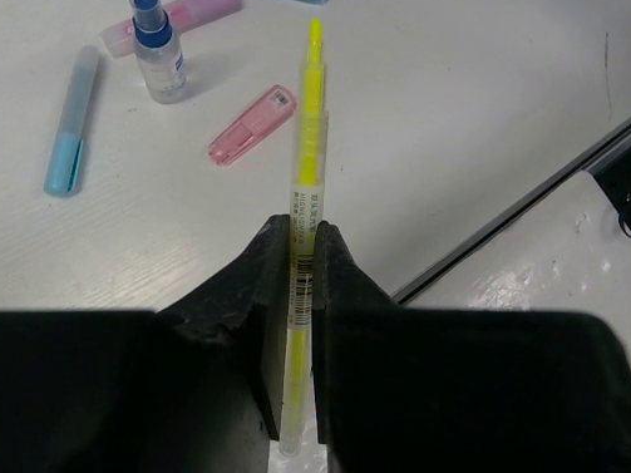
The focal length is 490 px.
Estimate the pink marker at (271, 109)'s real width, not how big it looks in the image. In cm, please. 2.7 cm
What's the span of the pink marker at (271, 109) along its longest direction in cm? 8.7 cm
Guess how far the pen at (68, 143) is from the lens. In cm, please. 36.2 cm
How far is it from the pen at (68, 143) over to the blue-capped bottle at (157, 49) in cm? 10.8 cm
